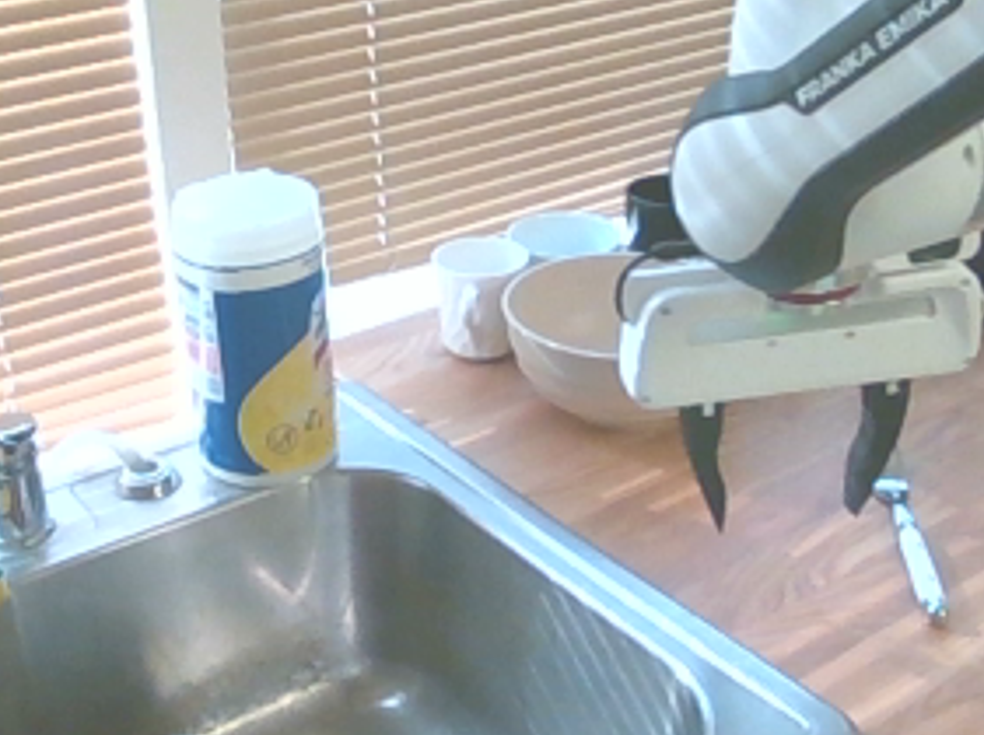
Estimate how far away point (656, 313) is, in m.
0.764
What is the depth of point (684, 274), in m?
0.771
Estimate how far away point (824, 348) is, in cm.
77.9
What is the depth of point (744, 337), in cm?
77.4
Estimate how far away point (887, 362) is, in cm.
78.4
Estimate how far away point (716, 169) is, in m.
0.607
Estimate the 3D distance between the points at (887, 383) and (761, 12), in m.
0.246
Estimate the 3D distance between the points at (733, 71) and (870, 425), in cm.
24.0
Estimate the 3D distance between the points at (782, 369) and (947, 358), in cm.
9.4
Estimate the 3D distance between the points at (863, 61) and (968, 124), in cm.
4.6
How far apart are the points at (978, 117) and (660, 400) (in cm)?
31.5
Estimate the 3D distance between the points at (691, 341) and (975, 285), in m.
0.154
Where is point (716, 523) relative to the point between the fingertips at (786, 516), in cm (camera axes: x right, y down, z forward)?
-4.6, 0.2, -1.3
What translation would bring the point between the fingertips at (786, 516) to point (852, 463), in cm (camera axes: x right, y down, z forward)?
3.7, -3.3, -1.0
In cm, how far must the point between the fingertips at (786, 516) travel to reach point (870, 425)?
8.0
